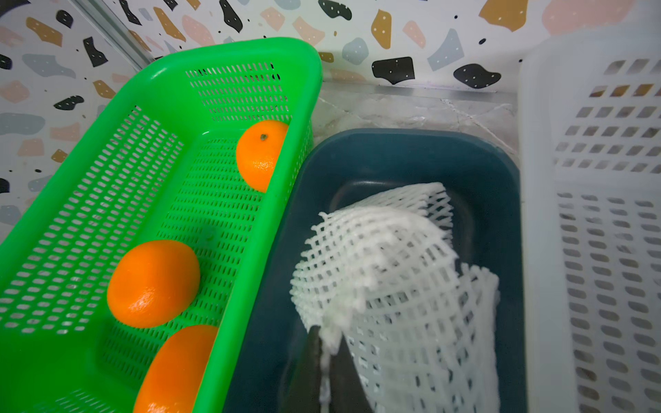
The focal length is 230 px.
distance from camera to the dark blue tub @ x=393, y=150?
about 20.0 cm
how far is it the spot at pixel x=541, y=16 to the dark blue tub @ x=393, y=150
about 18.7 cm
From the camera's point of view, is the spot at pixel x=542, y=32 more than 11 cm away? Write 1 for yes and 0 for no.
1
depth of the spot at pixel x=532, y=150
about 11.7 cm
What distance separates the spot at pixel x=104, y=173 from the camera?
about 26.4 cm
What's the 3D distance the spot at pixel x=104, y=173 to the spot at pixel x=532, y=150?
about 38.6 cm
